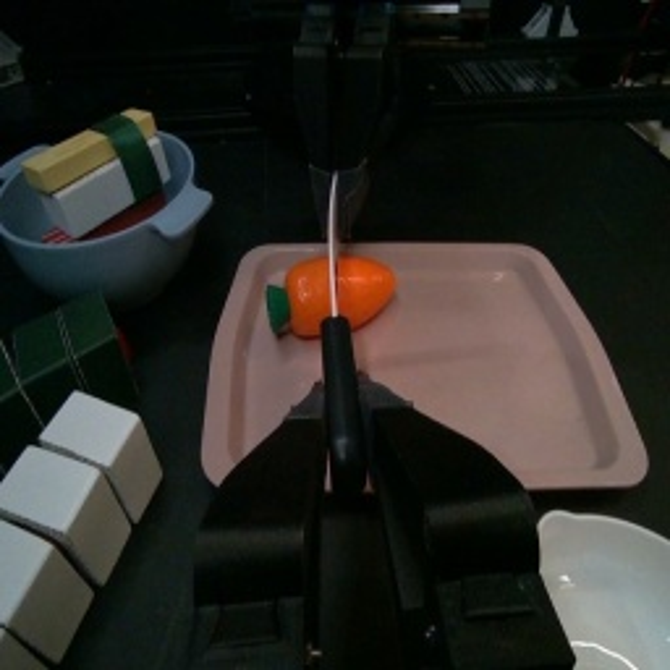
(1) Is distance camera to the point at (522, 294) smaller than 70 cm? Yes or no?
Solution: yes
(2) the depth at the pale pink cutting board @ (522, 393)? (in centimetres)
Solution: About 25.1 cm from the camera.
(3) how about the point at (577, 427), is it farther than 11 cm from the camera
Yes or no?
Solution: yes
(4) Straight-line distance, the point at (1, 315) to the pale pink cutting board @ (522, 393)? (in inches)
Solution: Estimated: 14.9 in.
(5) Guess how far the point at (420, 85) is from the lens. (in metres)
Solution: That's 0.528 m.
